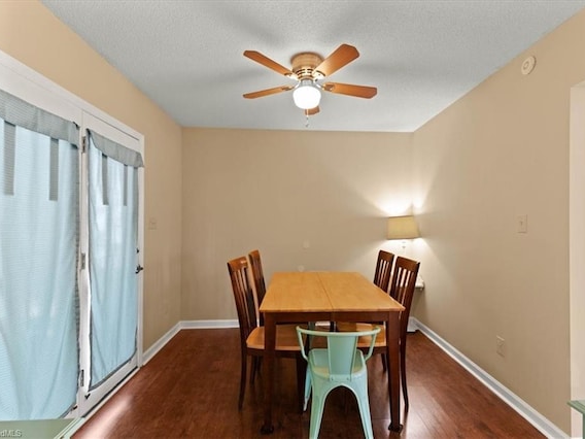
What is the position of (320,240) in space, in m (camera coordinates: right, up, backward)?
(0.37, -0.27, -4.16)

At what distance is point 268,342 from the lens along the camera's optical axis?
77.9 inches

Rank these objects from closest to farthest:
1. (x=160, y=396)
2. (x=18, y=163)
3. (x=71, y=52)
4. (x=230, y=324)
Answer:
(x=18, y=163) → (x=71, y=52) → (x=160, y=396) → (x=230, y=324)

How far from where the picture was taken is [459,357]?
9.64 feet

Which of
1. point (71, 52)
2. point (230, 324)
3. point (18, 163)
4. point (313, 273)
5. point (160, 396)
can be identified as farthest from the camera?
point (230, 324)

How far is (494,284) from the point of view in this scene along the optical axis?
2.46m

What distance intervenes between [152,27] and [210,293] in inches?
116

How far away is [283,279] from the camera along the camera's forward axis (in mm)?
2821

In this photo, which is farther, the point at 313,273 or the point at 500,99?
the point at 313,273

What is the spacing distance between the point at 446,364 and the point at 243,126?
339cm

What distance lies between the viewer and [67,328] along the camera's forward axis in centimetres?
202

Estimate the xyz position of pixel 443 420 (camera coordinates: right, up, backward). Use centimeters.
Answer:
(99, -132, -207)

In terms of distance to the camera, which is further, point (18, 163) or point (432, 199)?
point (432, 199)

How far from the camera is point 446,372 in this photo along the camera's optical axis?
274cm

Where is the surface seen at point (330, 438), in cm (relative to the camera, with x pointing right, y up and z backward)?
(23, -131, -192)

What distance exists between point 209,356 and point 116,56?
2.68 metres

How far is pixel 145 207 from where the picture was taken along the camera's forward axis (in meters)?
3.13

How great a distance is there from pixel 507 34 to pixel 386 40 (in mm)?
750

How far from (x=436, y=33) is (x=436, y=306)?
2692mm

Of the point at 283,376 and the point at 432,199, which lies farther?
the point at 432,199

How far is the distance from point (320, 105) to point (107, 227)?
2241mm

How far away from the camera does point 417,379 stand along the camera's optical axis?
263cm

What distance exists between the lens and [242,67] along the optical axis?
2503mm
